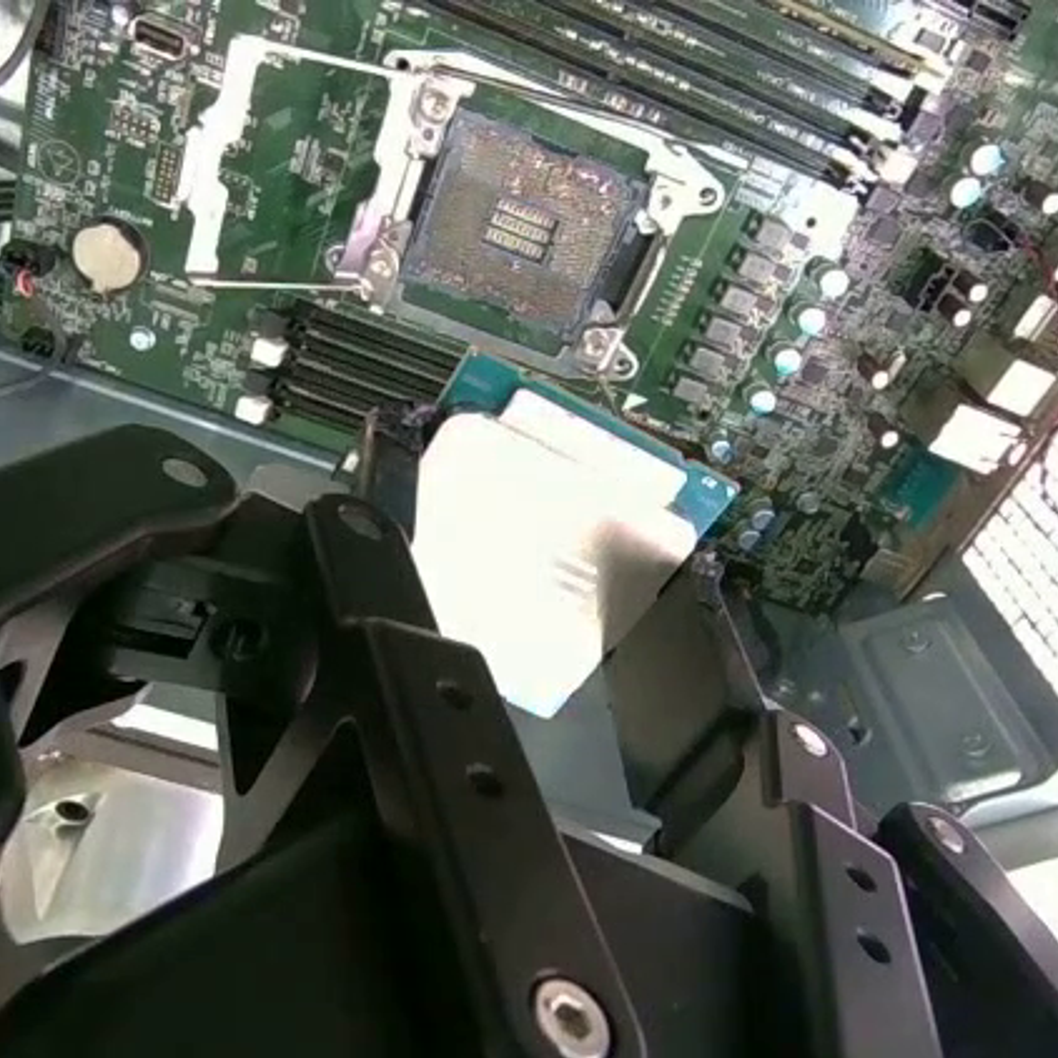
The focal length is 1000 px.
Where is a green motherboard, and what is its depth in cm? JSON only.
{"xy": [743, 219], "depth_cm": 28.9}
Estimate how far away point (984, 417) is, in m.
0.292
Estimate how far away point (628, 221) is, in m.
0.289
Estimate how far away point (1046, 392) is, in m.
0.289
